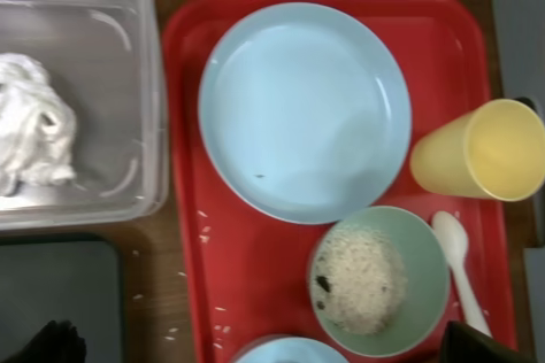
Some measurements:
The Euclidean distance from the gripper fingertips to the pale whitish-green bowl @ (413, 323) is 0.259 m.
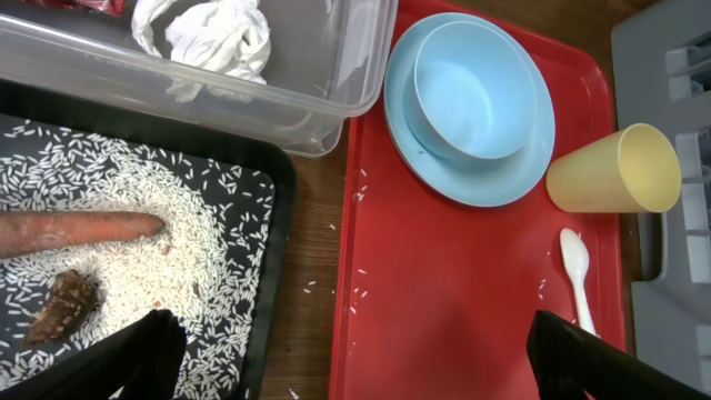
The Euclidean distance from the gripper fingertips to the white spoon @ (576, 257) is 0.341 m.
